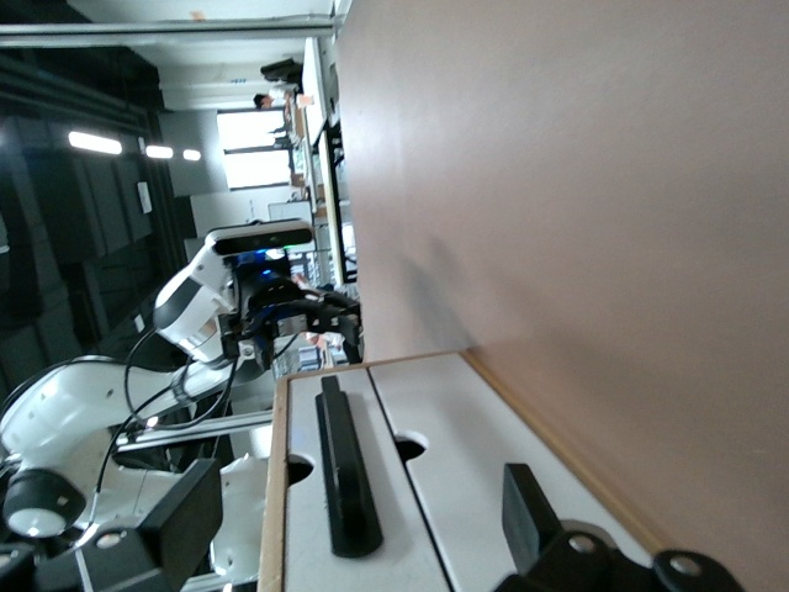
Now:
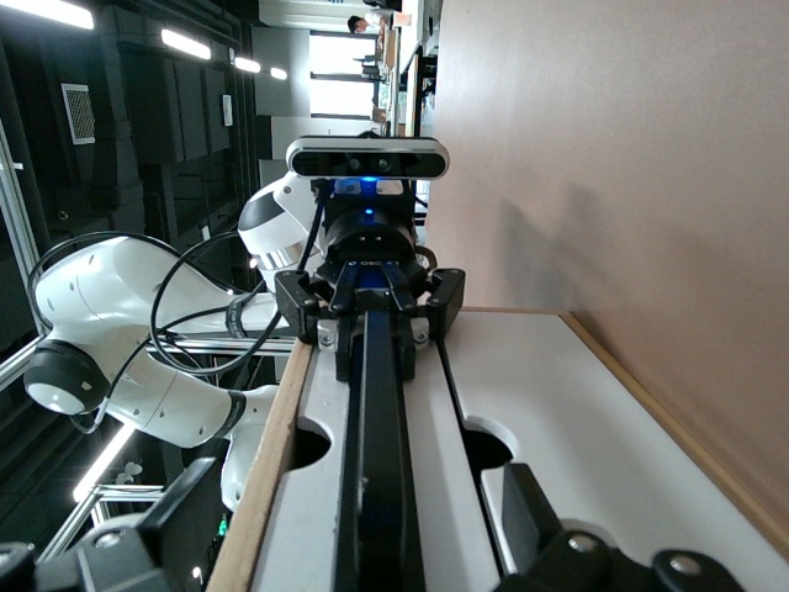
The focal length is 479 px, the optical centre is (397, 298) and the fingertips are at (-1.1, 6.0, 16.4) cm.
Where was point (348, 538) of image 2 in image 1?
[334, 507]
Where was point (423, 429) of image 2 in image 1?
[370, 446]
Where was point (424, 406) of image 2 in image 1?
[369, 432]
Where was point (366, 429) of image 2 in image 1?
[334, 446]
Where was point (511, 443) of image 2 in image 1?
[424, 442]
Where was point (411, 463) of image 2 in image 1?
[364, 465]
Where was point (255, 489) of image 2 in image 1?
[272, 498]
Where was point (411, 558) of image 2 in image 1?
[369, 509]
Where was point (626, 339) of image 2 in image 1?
[499, 362]
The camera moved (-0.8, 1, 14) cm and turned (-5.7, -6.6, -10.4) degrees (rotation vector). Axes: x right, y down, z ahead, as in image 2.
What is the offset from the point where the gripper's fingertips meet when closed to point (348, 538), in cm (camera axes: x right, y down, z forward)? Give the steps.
Match in image 1: (334, 507)
Lens distortion: small
With the camera's turn undone = (334, 507) rotated by (5.7, 6.6, 10.4) degrees = (360, 441)
Disparity in y = 441 − 538 = -97 px
Pixels from centre = 441 − 298 = 143 px
Depth = (focal length × move down − pixels from centre × move ahead) / disparity = (479 × 1 − 143 × 14) / (-97) = (479 − 2002) / (-97) = -1523 / (-97) = 15.7 cm
Right of the camera = (x − centre x) × depth / focal length = (348 − 397) × 15.7 / 479 = -1.6 cm
Down from the camera = (y − centre y) × depth / focal length = (538 − 298) × 15.7 / 479 = 7.9 cm
Offset = (right, down, depth) − fingertips = (-1.6, 7.9, 15.7) − (-1.1, 6.0, 16.4) = (-0.5, 1.9, -0.7) cm
Is that point where the fingertips would close? no
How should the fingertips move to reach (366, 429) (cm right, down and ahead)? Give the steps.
Match in image 1: (334, 446)
Lens distortion: small
With the camera's turn undone = (334, 446) rotated by (5.7, 6.6, 10.4) degrees = (370, 386)
Disparity in y = 386 − 429 = -43 px
Pixels from centre = 386 − 298 = 88 px
Depth = (focal length × move down − pixels from centre × move ahead) / disparity = (479 × 1 − 88 × 14) / (-43) = (479 − 1232) / (-43) = -753 / (-43) = 17.5 cm
Right of the camera = (x − centre x) × depth / focal length = (366 − 397) × 17.5 / 479 = -1.1 cm
Down from the camera = (y − centre y) × depth / focal length = (429 − 298) × 17.5 / 479 = 4.8 cm
Offset = (right, down, depth) − fingertips = (-1.1, 4.8, 17.5) − (-1.1, 6.0, 16.4) = (0.0, -1.2, 1.1) cm
Is that point where the fingertips would close? maybe
